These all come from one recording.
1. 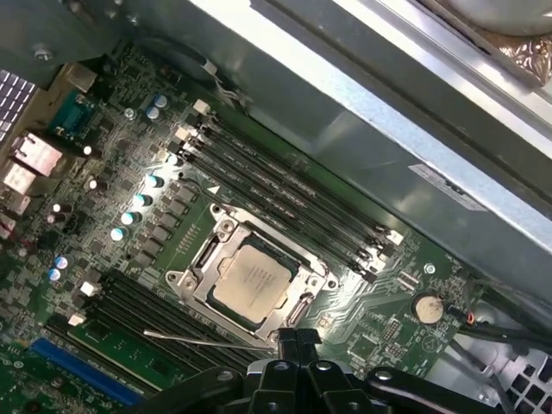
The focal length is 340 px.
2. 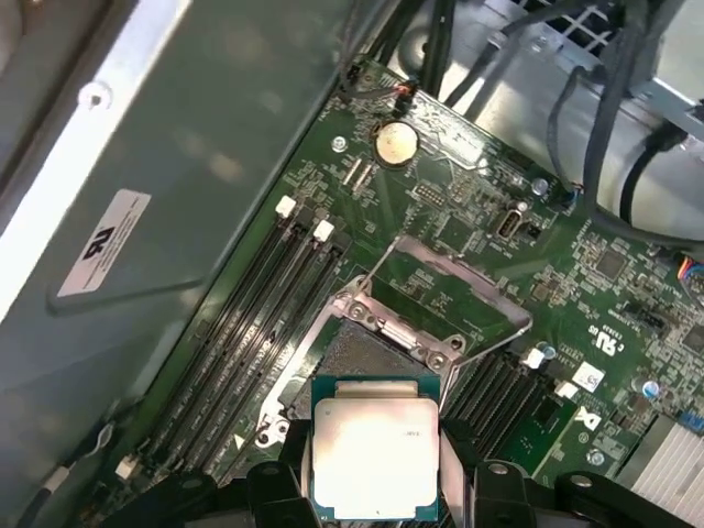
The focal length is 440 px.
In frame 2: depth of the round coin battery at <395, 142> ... 21.0 centimeters
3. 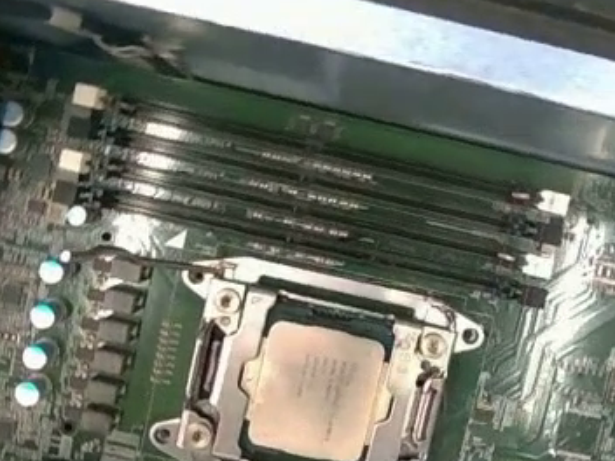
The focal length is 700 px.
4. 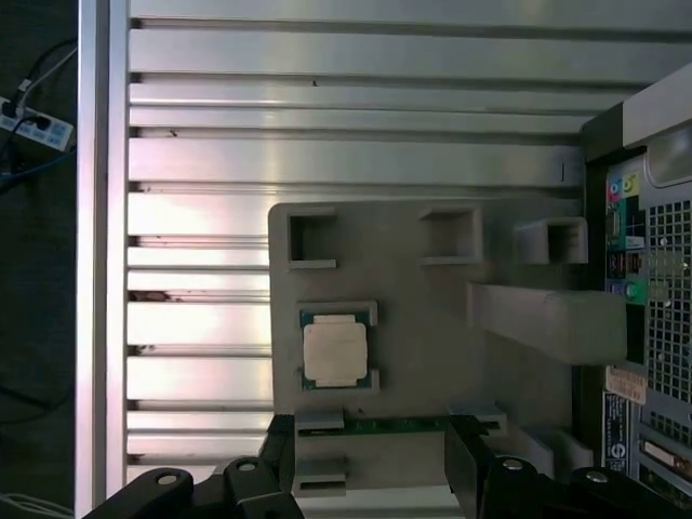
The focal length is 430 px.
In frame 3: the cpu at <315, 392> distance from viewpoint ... 23.1 centimeters
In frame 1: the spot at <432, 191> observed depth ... 14.2 centimeters
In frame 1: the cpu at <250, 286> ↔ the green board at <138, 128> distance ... 13.0 centimeters
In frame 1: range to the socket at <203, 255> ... 23.2 centimeters
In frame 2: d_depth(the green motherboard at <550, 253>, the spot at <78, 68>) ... 15.1 centimeters
